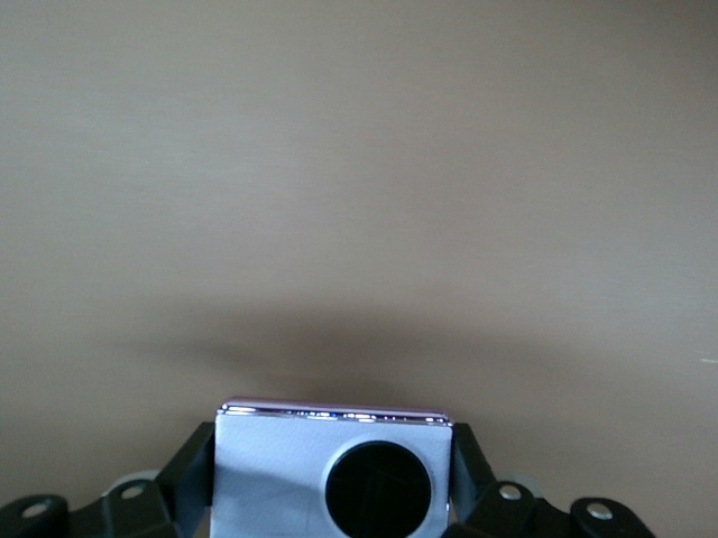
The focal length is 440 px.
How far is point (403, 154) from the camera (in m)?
0.229
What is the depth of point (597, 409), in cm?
25.8
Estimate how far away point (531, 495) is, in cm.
10.8
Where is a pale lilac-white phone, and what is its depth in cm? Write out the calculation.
Position in the image: (334, 471)
Edges: (215, 467), (447, 477)
Apparent size = √((447 − 215)² + (477 − 467)²) = 232 px
Physical size ≈ 7.2 cm
Depth = focal length × physical size ÷ apparent size = 440 × 7.2 ÷ 232 = 13.7 cm
